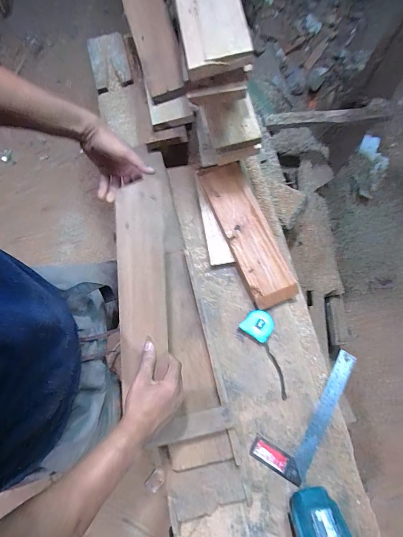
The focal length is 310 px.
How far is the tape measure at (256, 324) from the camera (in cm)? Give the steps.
Edge pixels: (246, 315), (272, 333)
True span: about 7.4 cm
Span in the image = sqrt((272 - 246)^2 + (333 - 315)^2) = 32 px
Distance from the camera = focal length * true span / span in the image = 310 * 7.4 / 32 = 71.7 cm
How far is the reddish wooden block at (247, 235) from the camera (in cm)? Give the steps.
Edge pixels: (215, 166), (281, 303)
True span: about 38.3 cm
Span in the image = sqrt((281 - 215)^2 + (303 - 166)^2) = 152 px
Distance from the camera = focal length * true span / span in the image = 310 * 38.3 / 152 = 78.1 cm
